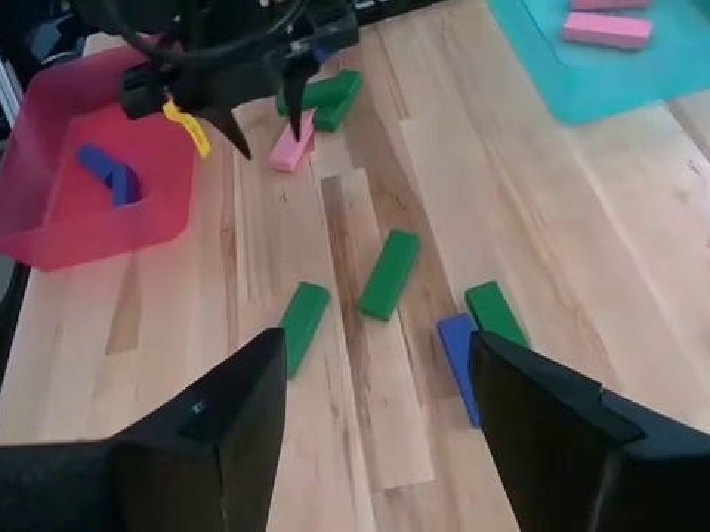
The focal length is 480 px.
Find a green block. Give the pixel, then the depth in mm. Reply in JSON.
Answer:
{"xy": [388, 272], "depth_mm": 380}

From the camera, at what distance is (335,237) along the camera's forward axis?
425mm

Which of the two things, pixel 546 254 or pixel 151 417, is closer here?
pixel 151 417

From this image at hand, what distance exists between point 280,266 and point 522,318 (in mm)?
204

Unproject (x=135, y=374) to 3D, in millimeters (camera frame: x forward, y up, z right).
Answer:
(398, -91, -184)

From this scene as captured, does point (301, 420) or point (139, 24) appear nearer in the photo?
point (139, 24)

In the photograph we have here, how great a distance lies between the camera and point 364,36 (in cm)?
56.1

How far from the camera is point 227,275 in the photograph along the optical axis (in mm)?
429

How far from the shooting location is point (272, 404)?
85 mm

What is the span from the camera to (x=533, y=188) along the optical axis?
0.405 metres

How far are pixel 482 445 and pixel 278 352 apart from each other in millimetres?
265

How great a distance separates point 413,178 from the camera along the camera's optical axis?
439 mm

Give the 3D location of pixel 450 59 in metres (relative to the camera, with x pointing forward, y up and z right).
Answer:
(0.508, 0.218, 0.101)

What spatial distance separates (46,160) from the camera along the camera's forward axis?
54.0cm

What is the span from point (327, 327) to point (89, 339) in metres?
0.224

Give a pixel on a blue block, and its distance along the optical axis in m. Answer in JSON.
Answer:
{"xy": [456, 358], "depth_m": 0.333}

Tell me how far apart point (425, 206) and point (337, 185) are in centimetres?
8.8

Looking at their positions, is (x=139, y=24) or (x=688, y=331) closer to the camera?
(x=139, y=24)

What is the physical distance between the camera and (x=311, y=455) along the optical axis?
334 millimetres
